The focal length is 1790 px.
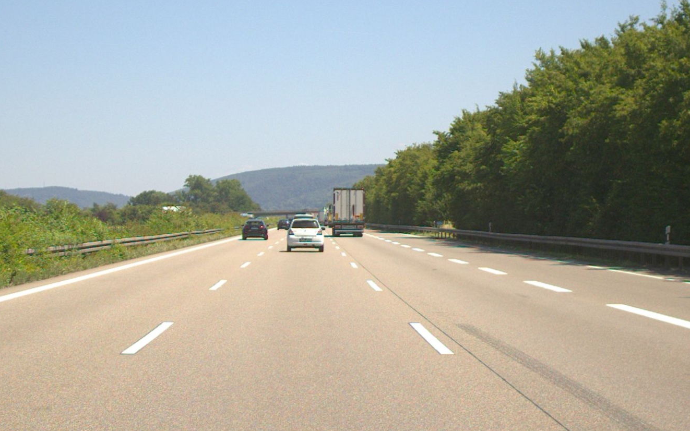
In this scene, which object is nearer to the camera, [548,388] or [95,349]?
[548,388]

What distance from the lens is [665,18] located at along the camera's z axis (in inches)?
2689

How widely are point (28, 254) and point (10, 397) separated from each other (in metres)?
27.6

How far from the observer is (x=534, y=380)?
54.6 feet

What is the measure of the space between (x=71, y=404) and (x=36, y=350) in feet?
18.9

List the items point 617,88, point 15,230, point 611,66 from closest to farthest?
point 15,230 → point 617,88 → point 611,66

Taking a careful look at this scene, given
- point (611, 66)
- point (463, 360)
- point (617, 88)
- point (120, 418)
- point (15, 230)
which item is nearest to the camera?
point (120, 418)

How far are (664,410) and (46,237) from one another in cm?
3388

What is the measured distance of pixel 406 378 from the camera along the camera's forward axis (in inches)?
656

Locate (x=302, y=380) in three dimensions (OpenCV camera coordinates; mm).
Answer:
(-390, 1498, 16292)

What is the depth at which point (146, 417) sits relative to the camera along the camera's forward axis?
13.4 metres

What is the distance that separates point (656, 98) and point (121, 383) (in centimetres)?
4747

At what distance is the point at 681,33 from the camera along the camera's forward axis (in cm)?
5909

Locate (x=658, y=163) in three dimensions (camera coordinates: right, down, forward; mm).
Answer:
(11636, -1924, 66510)

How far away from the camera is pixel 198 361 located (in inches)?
725

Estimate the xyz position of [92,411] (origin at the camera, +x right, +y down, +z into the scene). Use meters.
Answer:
(-1.94, 1.50, 13.75)

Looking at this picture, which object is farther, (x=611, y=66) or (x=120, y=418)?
(x=611, y=66)

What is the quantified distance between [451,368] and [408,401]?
329 centimetres

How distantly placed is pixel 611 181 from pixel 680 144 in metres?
21.4

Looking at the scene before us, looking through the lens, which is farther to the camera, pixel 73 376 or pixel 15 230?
pixel 15 230

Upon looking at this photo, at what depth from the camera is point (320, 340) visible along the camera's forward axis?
70.2 feet

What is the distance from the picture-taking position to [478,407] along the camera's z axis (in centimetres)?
1424

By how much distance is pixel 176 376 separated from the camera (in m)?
16.8
